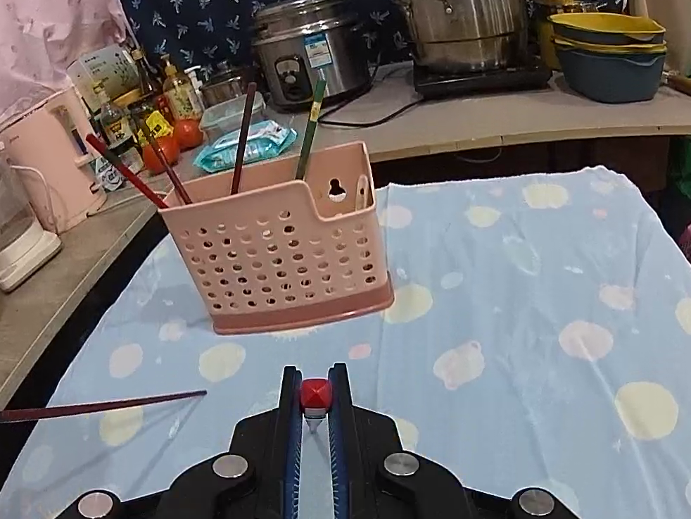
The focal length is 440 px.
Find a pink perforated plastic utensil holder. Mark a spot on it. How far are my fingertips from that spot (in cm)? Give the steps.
Where the fingertips would meet: at (320, 393), depth ≈ 12.9 cm
Pink perforated plastic utensil holder: at (280, 255), depth ≈ 37.5 cm
Forward = object depth - fingertip depth = 37.5 - 12.9 = 24.6 cm
Right of the fingertips ≈ -3.2 cm
Down from the fingertips ≈ -5.2 cm
Distance = √(forward² + right² + down²) = √(24.6² + (-3.2)² + (-5.2)²) = 25.3 cm
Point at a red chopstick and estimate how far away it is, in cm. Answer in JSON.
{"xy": [139, 185], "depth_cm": 34.3}
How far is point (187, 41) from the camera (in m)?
1.17
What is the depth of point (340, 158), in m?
0.39
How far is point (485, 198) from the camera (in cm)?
50.9
